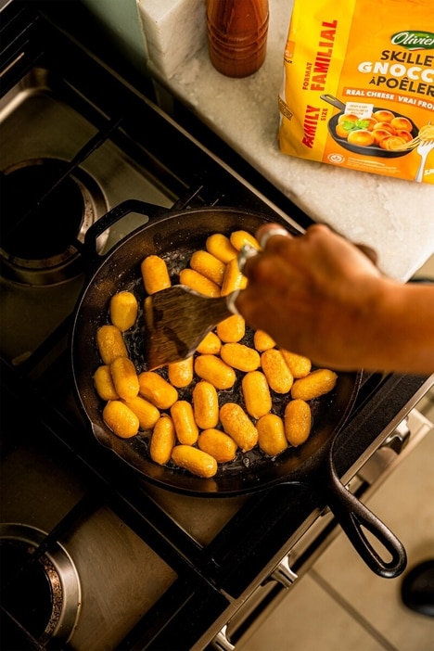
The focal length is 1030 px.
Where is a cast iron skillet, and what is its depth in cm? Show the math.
Location: (252, 464)
Endpoints: (88, 233), (380, 575)
Apparent size = sqrt((380 - 88)**2 + (575 - 233)**2) = 450 px
Physical size ~ 44.0 cm
Distance from the camera = focal length * physical size / apparent size = 1030 * 44.0 / 450 = 100.7 cm
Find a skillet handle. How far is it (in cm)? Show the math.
Location: (369, 522)
Endpoints: (329, 460), (399, 574)
Apparent size = sqrt((399 - 329)**2 + (574 - 460)**2) = 134 px
Physical size ~ 12.2 cm
Distance from the camera = focal length * physical size / apparent size = 1030 * 12.2 / 134 = 93.8 cm
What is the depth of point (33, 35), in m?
1.090
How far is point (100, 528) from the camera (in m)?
1.060
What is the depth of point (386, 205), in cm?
103.7
